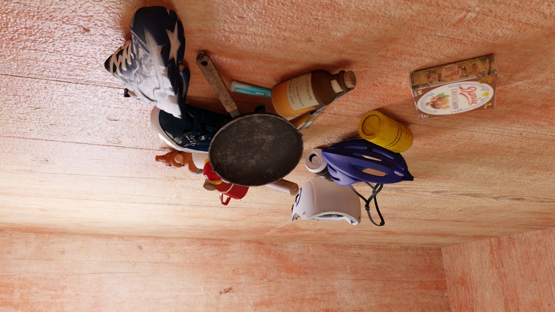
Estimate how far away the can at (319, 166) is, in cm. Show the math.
Edge pixels: (317, 148), (329, 181)
Actual size ~ 10.1 cm
Apparent size = sqrt((329 - 317)**2 + (181 - 148)**2) = 35 px
Focal length ~ 400 px
Depth = focal length * actual size / apparent size = 400 * 10.1 / 35 = 115.4 cm
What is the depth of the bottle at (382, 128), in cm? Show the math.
Edge pixels: (360, 120), (412, 143)
Actual size ~ 13.7 cm
Apparent size = sqrt((412 - 360)**2 + (143 - 120)**2) = 57 px
Depth = focal length * actual size / apparent size = 400 * 13.7 / 57 = 96.1 cm
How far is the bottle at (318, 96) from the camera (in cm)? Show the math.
Edge pixels: (272, 105), (355, 75)
Actual size ~ 16.4 cm
Apparent size = sqrt((355 - 272)**2 + (105 - 75)**2) = 88 px
Depth = focal length * actual size / apparent size = 400 * 16.4 / 88 = 74.5 cm
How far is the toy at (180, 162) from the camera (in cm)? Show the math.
Edge pixels: (155, 157), (199, 168)
Actual size ~ 13.1 cm
Apparent size = sqrt((199 - 155)**2 + (168 - 157)**2) = 45 px
Depth = focal length * actual size / apparent size = 400 * 13.1 / 45 = 116.4 cm
